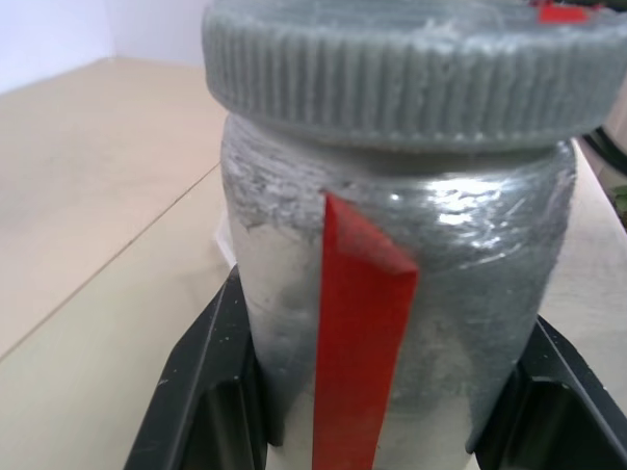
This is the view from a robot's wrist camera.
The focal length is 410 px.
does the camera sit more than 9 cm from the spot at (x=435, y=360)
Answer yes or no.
No.
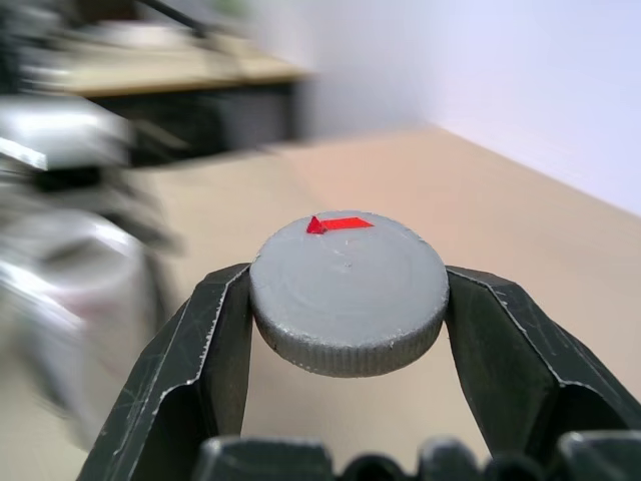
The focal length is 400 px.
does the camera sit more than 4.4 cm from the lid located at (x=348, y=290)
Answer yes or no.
Yes.
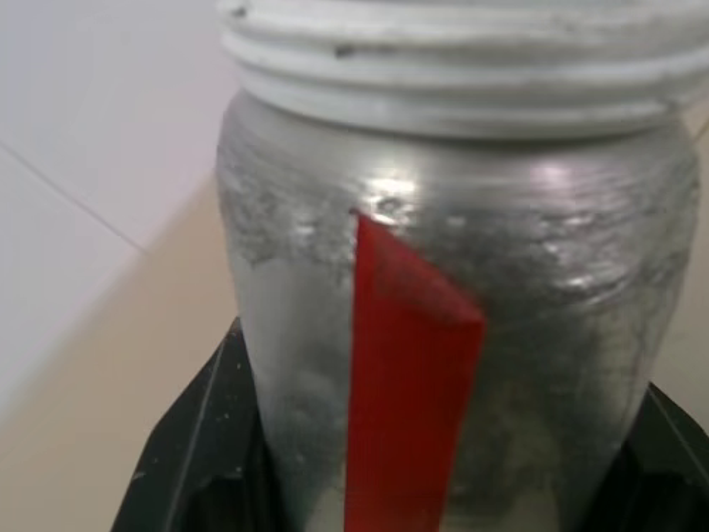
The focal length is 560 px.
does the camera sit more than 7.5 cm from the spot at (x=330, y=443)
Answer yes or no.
No.
